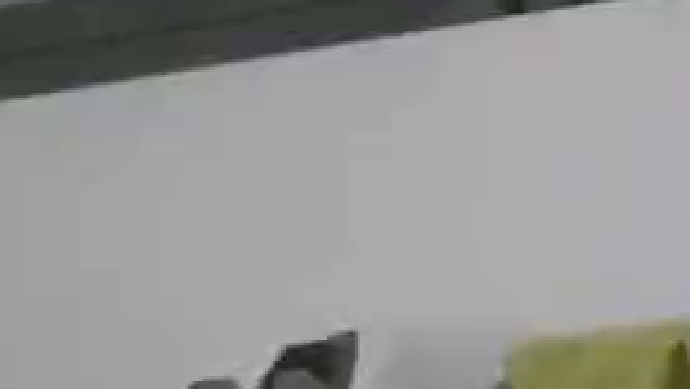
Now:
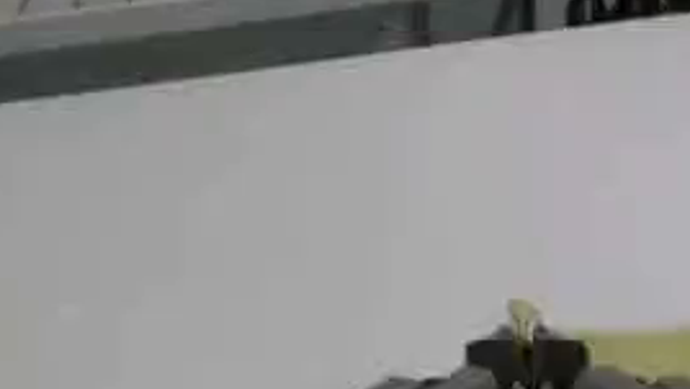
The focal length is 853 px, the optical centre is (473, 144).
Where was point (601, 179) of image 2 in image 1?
out of view
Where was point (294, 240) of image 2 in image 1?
[480, 373]
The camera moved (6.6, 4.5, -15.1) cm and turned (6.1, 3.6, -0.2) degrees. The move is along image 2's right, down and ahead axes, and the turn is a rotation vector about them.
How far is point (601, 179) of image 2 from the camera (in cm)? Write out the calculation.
In image 1: out of view, so can't triangulate
Depth by eye ~ 42.0 cm
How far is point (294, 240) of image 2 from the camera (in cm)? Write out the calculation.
In image 1: (480, 373)
Lens distortion: small
Corrected for the turn = (480, 373) rotated by (-6.1, -3.6, 0.2) degrees = (425, 474)
Shift in y = 474 - 240 = 234 px
Pixels from centre = 474 - 144 = 330 px
Depth = (focal length * move down - pixels from centre * move ahead) / shift = (853 * 4.5 - 330 * (-15.1)) / 234 = (3838.5 - (-4983)) / 234 = 8821.5 / 234 = 37.7 cm
